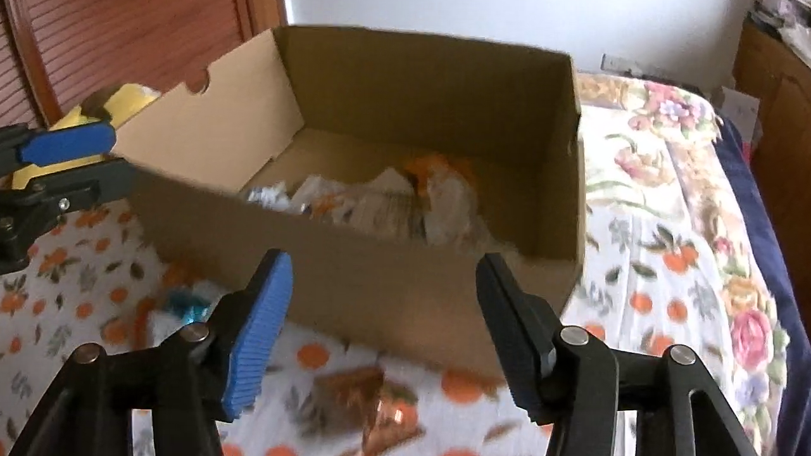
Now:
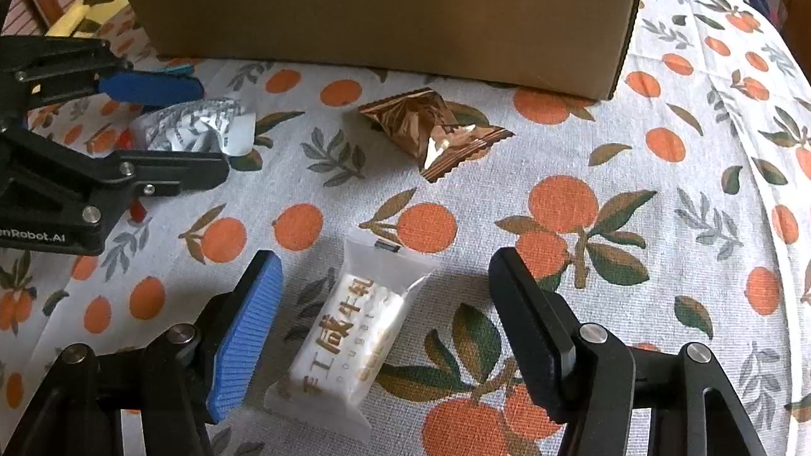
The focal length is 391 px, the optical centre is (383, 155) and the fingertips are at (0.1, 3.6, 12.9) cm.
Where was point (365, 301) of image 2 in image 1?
out of view
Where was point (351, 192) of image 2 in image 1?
[317, 444]
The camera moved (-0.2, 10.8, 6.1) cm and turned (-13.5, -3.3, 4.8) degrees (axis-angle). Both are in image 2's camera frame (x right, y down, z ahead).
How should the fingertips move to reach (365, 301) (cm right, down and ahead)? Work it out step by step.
Match in image 1: out of view, so can't triangulate
Depth by eye ≈ 10.8 cm
Right of the camera ≈ -0.5 cm
Down from the camera ≈ 4.2 cm
Offset = (right, down, depth) - fingertips = (-0.5, 4.2, 10.8) - (0.1, 3.6, 12.9) = (-0.6, 0.6, -2.1) cm
Between the fingers? yes
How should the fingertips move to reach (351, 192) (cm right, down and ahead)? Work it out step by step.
Match in image 1: (317, 444)
Lens distortion: too large to triangulate
Depth by eye ≈ 15.2 cm
Right of the camera = (x - centre x) * depth / focal length = (351 - 383) * 15.2 / 391 = -1.2 cm
Down from the camera = (y - centre y) * depth / focal length = (192 - 155) * 15.2 / 391 = 1.4 cm
Offset = (right, down, depth) - fingertips = (-1.2, 1.4, 15.2) - (0.1, 3.6, 12.9) = (-1.3, -2.2, 2.3) cm
Between the fingers? no
